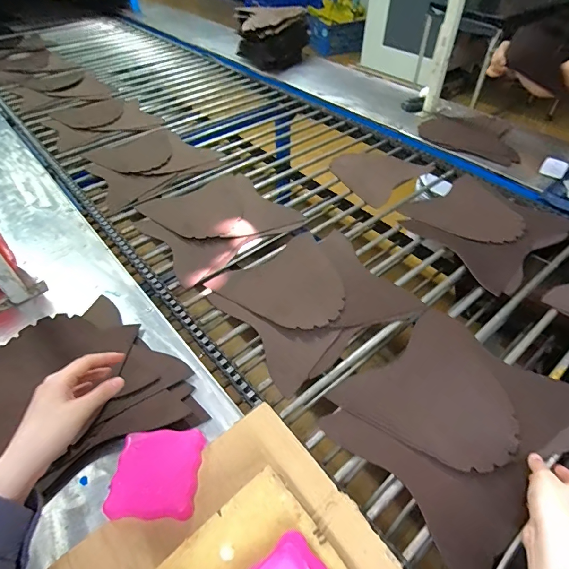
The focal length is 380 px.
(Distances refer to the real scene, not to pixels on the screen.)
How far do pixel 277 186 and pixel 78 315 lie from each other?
559 mm

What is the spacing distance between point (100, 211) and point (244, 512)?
30.55 inches

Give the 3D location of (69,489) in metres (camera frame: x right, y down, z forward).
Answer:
(-0.276, 0.264, 0.488)

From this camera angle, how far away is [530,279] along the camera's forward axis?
2.438 ft

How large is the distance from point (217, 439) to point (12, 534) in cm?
23.5

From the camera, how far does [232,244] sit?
82.1 centimetres

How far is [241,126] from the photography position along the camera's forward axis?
1.218 m

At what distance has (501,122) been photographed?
1130 millimetres

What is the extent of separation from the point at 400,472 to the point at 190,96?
133.2cm

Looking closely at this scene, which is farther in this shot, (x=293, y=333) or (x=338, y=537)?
(x=293, y=333)

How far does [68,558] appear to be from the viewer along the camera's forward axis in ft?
1.404

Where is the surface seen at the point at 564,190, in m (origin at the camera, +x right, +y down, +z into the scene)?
(0.670, -0.225, 0.906)

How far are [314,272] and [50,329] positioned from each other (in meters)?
0.484

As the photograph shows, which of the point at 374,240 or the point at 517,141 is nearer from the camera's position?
the point at 374,240

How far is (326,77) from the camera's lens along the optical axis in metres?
1.432

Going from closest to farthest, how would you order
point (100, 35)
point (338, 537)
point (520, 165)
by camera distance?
point (338, 537) → point (520, 165) → point (100, 35)

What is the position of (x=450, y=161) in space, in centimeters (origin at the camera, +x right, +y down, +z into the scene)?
(45.3, -33.6, 103.7)

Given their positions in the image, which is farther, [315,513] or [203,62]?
[203,62]

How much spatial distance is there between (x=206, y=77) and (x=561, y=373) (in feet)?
4.848

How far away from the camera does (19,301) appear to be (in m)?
0.701

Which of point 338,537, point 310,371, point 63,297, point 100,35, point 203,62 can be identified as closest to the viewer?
point 338,537

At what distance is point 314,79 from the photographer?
1.434m

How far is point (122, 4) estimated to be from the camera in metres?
1.880
